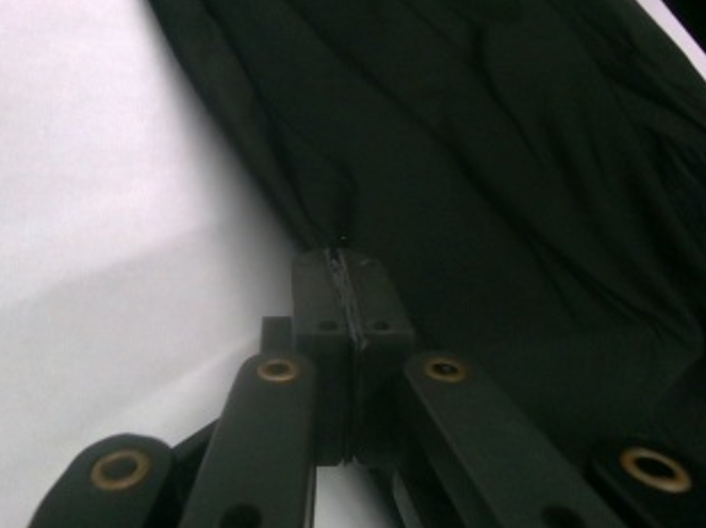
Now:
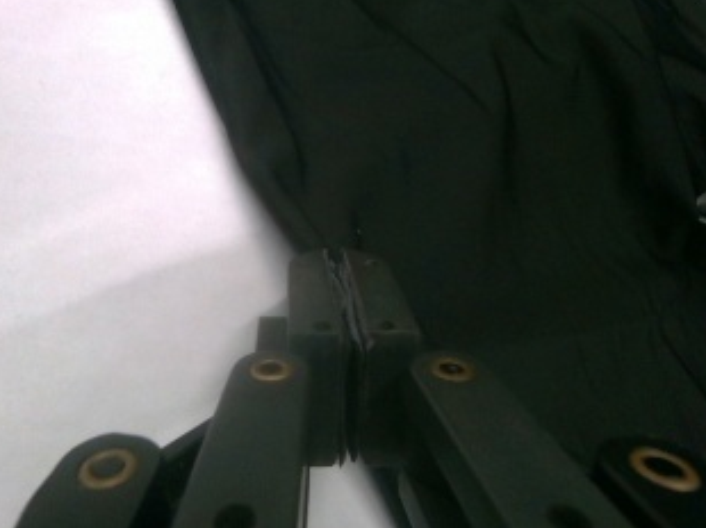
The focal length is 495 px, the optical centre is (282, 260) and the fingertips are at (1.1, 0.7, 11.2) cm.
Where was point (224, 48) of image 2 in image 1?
[208, 64]
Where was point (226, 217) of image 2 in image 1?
[211, 207]
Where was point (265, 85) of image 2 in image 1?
[253, 92]
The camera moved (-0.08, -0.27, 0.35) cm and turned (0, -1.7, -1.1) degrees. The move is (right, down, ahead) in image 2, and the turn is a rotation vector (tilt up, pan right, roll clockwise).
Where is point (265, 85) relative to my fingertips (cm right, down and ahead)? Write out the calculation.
In image 1: (253, 92)
Lens distortion: small
Without the rotation = (253, 92) rotated by (0, 1.7, 1.1) degrees = (271, 92)
Shift in y = 92 - 85 = 7 px, too small to triangulate
Depth ≈ 12.7 cm
Right of the camera = (x - centre x) · depth / focal length = (265 - 282) · 12.7 / 495 = -0.4 cm
Down from the camera = (y - centre y) · depth / focal length = (85 - 260) · 12.7 / 495 = -4.5 cm
Offset = (right, down, depth) - fingertips = (-0.4, -4.5, 12.7) - (1.1, 0.7, 11.2) = (-1.5, -5.2, 1.5) cm
Is that point where the fingertips would close? no
